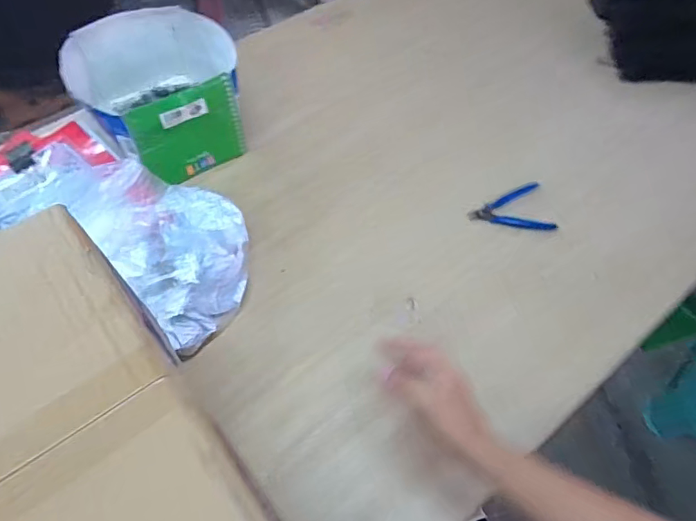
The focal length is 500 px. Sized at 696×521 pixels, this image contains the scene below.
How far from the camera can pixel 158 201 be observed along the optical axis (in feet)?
2.14

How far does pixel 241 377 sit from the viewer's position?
0.60 metres

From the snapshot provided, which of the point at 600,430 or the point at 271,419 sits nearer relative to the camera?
the point at 271,419

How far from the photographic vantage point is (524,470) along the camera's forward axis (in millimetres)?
420

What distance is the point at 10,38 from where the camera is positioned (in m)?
2.20

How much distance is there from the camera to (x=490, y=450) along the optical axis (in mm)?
436

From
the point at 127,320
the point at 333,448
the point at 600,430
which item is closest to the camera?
the point at 127,320

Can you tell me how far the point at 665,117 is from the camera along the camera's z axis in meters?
0.96

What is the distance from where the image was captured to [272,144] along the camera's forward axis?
0.81 metres

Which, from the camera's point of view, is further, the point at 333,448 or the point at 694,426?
the point at 694,426

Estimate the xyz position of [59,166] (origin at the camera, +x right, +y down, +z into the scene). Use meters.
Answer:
(-0.428, -0.140, 0.736)

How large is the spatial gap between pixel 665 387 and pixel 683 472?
11.48 inches

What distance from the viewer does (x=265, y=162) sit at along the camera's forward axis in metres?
0.79

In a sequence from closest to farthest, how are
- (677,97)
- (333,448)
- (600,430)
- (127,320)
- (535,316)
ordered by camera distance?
(127,320)
(333,448)
(535,316)
(677,97)
(600,430)

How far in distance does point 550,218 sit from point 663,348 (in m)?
1.30

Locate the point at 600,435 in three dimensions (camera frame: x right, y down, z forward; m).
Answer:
(0.747, 0.520, 1.472)

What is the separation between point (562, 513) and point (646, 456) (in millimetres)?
1549

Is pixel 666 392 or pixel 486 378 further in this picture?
pixel 666 392

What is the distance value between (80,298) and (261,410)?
0.31 meters

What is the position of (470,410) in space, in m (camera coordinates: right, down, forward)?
(0.114, 0.140, 0.464)

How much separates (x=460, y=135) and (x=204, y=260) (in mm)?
455

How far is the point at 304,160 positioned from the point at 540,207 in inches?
14.67

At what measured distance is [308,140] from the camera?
815 mm
